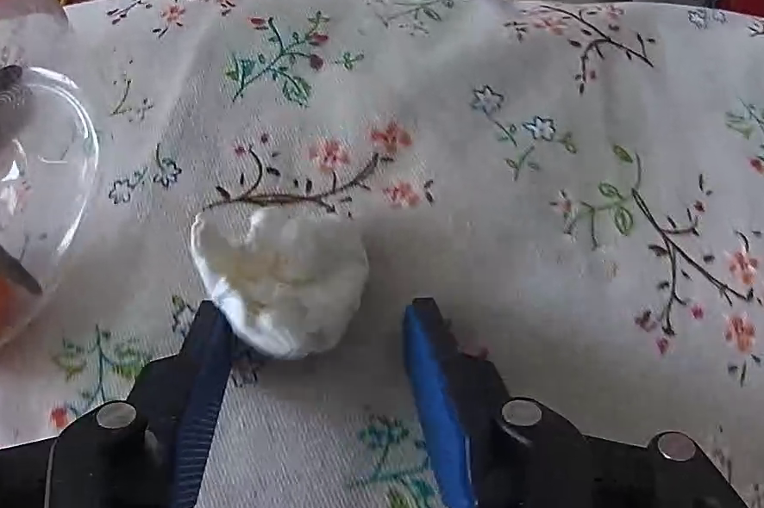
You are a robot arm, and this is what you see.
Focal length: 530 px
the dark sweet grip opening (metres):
Not in the image.
pixel of the floral table:
616,177
width across the tissue wad (metres):
0.036
